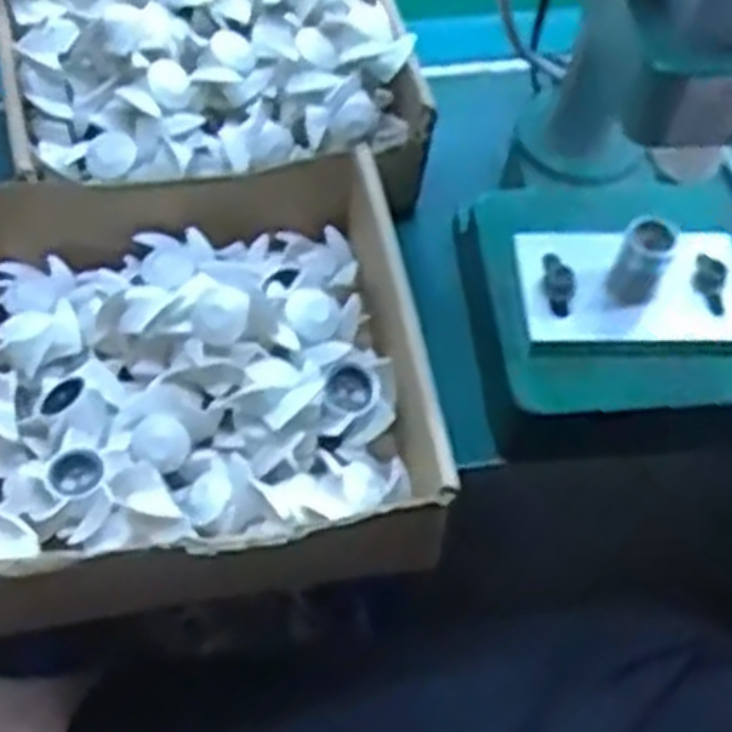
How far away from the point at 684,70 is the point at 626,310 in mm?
175

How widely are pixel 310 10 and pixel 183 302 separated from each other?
183 mm

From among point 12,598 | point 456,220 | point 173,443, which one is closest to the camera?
point 12,598

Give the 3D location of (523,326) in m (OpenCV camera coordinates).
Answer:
(0.069, -0.017, 0.501)

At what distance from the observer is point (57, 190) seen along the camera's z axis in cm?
51.9

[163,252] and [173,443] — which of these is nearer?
[173,443]

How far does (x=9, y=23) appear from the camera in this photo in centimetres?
56.8

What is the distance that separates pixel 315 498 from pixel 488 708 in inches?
5.75

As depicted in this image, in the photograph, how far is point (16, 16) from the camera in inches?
22.64

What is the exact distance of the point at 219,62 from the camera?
1.810 feet

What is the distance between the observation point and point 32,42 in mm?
557

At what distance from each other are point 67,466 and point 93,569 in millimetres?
66

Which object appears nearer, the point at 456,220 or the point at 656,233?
the point at 656,233

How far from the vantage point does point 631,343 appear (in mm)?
509

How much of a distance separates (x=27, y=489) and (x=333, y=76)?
0.794 feet

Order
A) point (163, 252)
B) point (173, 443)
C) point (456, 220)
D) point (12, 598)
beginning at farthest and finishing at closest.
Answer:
point (456, 220) → point (163, 252) → point (173, 443) → point (12, 598)

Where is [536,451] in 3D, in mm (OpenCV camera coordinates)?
(77, 38, 521)

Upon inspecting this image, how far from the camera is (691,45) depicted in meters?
0.36

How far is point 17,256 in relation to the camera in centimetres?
53.4

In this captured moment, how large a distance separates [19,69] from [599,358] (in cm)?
30.5

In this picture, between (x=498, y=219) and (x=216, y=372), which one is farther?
(x=498, y=219)

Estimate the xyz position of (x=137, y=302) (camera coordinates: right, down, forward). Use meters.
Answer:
(-0.096, -0.027, 0.480)

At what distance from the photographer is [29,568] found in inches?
16.20
